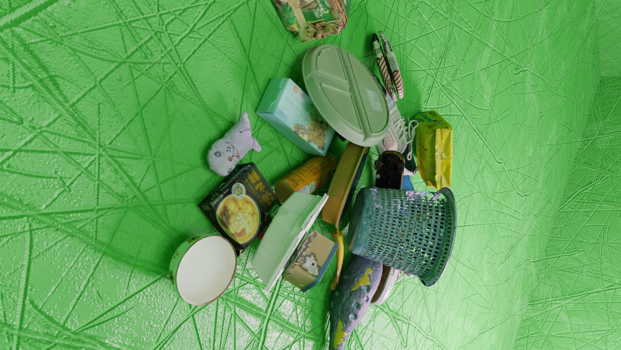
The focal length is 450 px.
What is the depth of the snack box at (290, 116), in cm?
84.8
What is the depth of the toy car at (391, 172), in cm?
108.9
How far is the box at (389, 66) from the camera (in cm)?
99.9
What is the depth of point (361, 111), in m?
0.952
